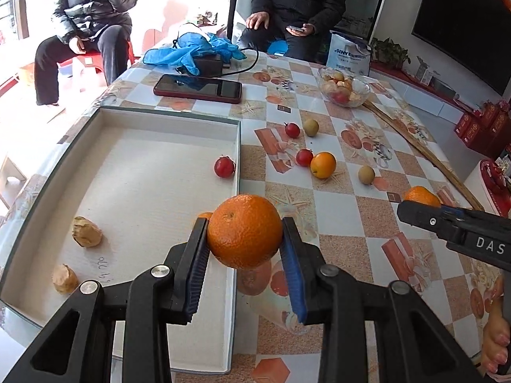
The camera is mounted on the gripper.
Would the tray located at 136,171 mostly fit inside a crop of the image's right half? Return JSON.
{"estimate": "no"}
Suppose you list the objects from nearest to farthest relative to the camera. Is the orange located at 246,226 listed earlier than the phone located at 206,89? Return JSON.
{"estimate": "yes"}
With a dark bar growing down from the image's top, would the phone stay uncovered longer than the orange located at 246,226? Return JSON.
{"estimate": "no"}
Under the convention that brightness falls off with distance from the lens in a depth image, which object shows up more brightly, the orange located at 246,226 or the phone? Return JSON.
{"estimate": "the orange"}
